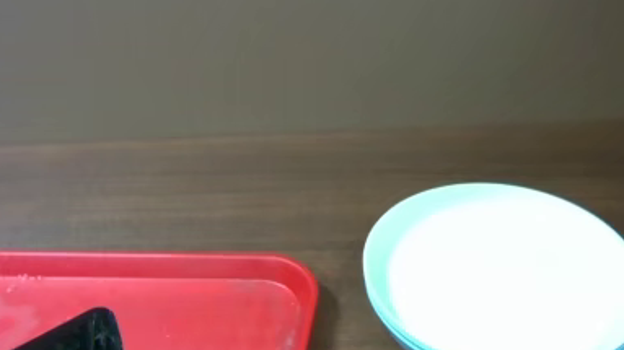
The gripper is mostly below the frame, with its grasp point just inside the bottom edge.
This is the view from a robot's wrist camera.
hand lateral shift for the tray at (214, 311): Left: 4.4 inches.
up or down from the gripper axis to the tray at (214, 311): Down.
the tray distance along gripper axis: 8.2 inches.
